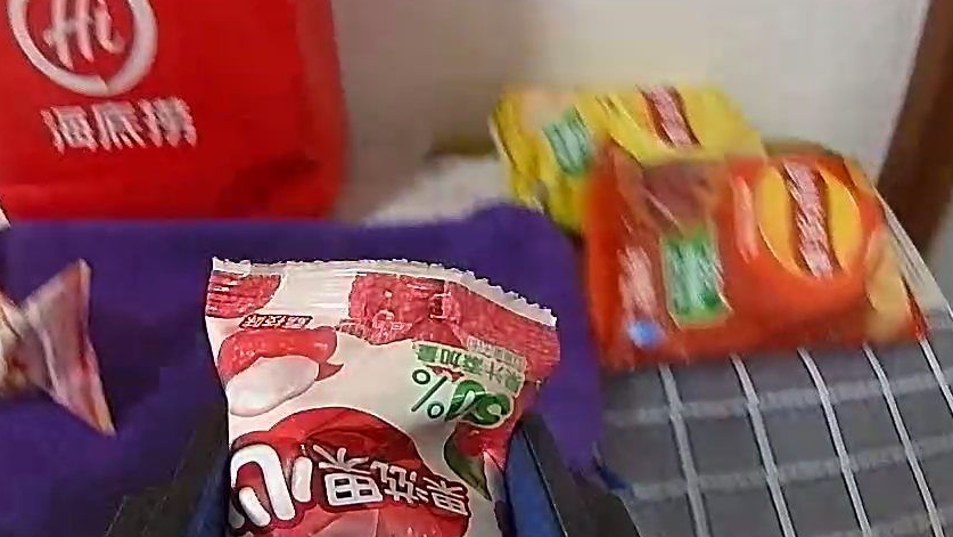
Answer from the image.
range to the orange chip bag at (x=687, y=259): 31.1 cm.
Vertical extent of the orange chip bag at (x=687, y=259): 7.0 cm.
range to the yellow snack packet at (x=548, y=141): 38.4 cm.
